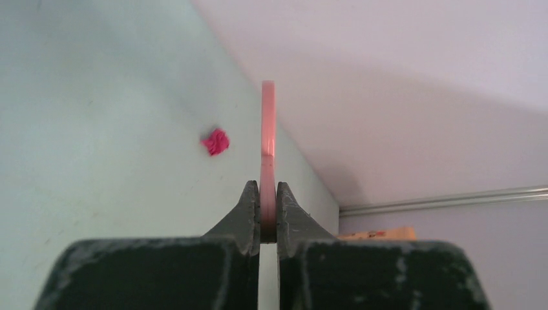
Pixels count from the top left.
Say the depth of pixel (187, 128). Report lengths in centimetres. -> 43.6
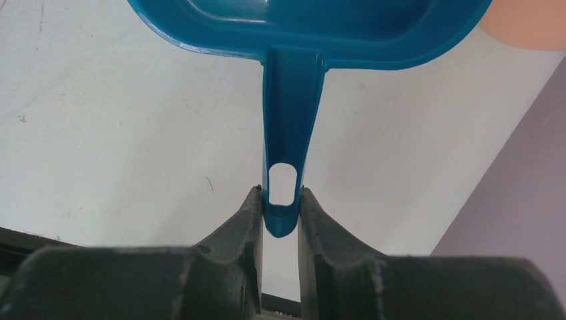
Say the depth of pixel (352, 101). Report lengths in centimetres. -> 24.2
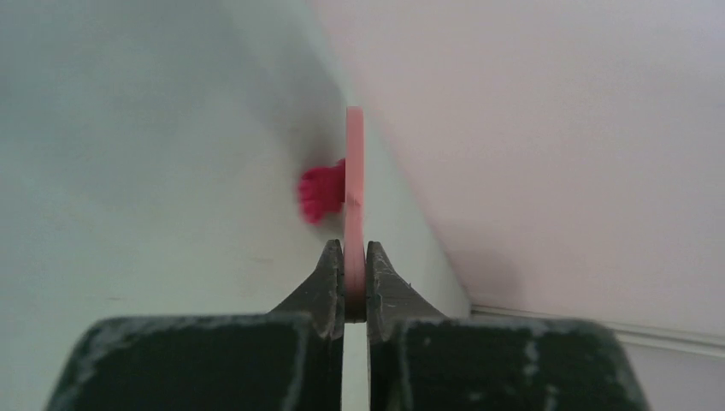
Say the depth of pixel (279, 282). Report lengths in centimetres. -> 23.8
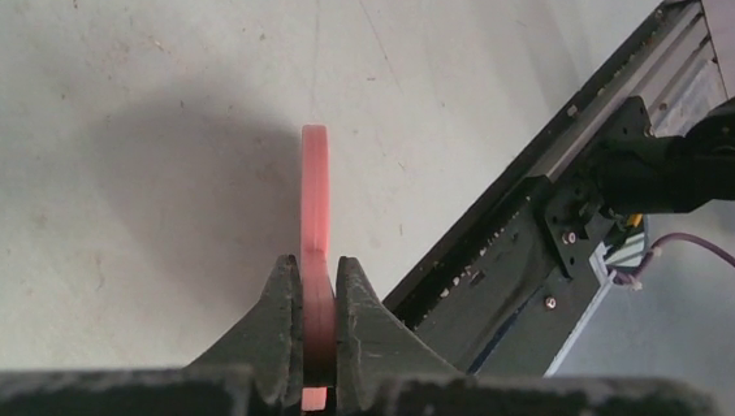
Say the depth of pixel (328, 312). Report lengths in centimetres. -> 10.3
